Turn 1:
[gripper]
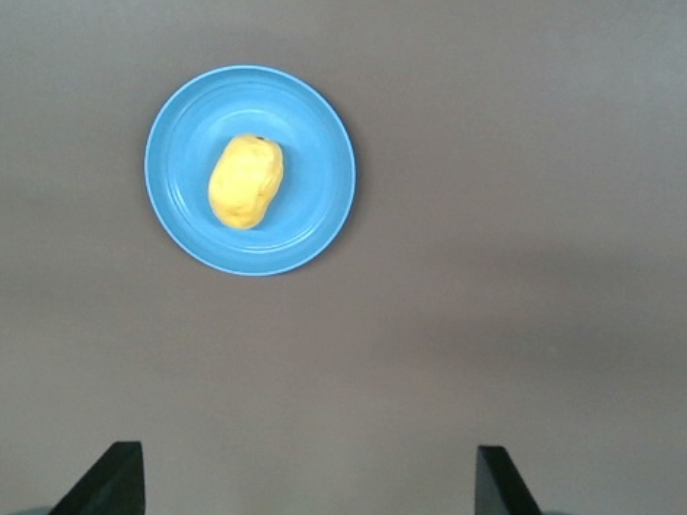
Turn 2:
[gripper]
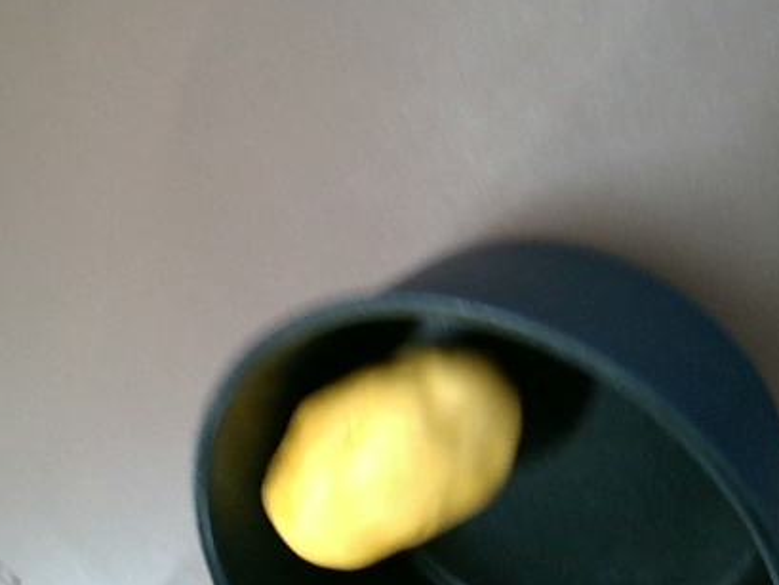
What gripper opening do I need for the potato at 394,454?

The estimated width of the potato at 394,454 is 5.6 centimeters.

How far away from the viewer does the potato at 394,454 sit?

Along the camera's viewing axis, the potato at 394,454 is 21.0 centimeters out.

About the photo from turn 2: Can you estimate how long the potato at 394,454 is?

Measured along its longest side, the potato at 394,454 is about 8.6 centimeters.

